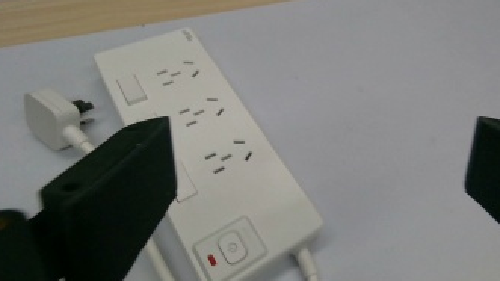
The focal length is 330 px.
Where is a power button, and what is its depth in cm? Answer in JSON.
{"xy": [233, 250], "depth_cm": 19.9}
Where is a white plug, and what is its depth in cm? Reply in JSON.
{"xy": [53, 115], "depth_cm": 21.9}
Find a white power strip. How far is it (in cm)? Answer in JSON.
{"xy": [242, 213], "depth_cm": 21.4}
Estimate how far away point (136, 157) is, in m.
0.074
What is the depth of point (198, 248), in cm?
19.6
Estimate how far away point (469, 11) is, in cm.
42.6
